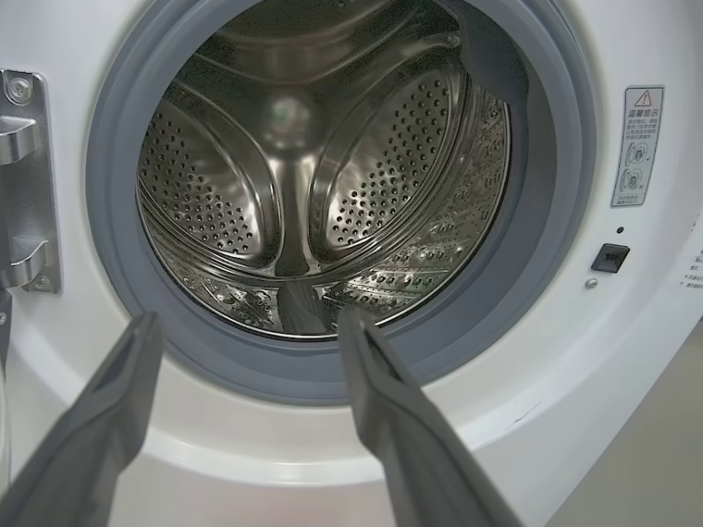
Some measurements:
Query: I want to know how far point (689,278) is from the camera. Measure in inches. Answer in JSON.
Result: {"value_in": 13.8}
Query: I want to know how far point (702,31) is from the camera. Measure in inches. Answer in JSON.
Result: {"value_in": 10.5}
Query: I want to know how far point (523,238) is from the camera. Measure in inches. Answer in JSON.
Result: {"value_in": 13.4}
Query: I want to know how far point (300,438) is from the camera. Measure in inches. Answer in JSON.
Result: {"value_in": 15.0}
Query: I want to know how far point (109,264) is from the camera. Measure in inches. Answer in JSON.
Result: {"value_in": 10.2}
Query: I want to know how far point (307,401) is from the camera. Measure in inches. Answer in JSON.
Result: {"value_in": 14.2}
